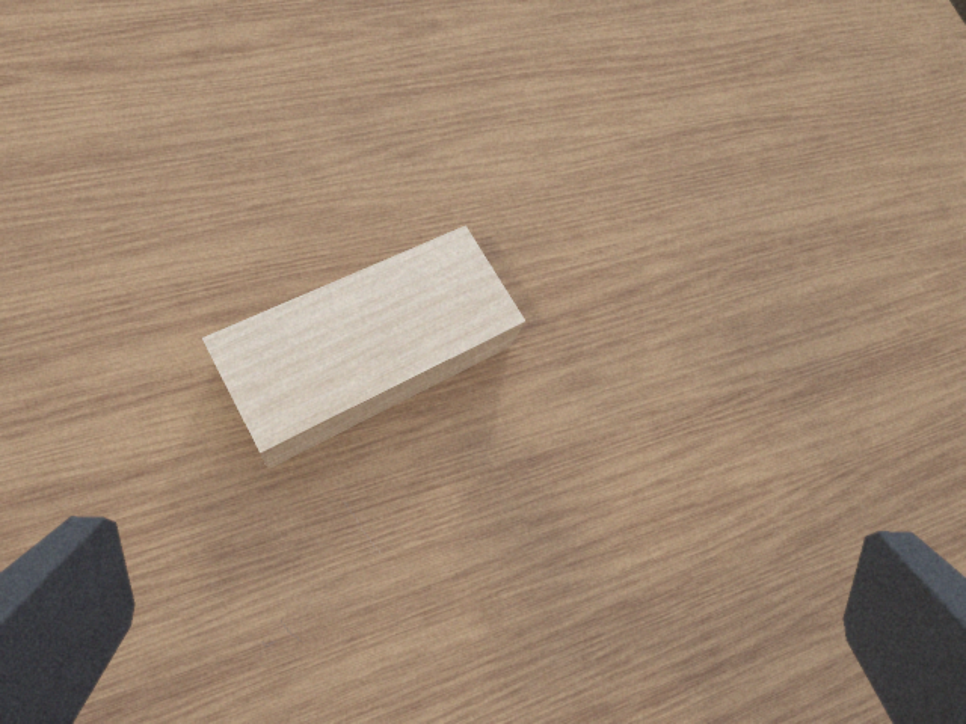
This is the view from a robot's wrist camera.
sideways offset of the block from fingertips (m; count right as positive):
-0.038
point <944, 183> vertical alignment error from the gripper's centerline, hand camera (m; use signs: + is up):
0.011
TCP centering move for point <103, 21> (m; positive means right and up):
[-0.141, 0.073]
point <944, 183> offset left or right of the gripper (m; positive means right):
0.196
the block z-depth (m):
0.207
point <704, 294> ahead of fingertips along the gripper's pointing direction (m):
0.182
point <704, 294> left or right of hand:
right
